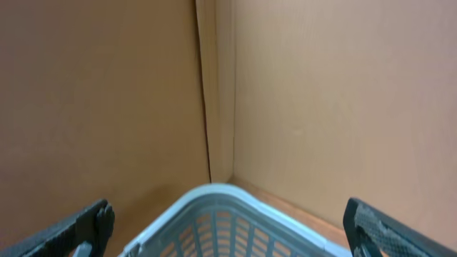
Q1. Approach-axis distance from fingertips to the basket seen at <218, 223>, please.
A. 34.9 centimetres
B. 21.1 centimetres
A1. B. 21.1 centimetres

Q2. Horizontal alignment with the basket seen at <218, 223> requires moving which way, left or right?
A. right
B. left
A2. B. left

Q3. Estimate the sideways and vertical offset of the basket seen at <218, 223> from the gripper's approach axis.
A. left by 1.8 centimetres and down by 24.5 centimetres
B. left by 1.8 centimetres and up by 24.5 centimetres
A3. A. left by 1.8 centimetres and down by 24.5 centimetres

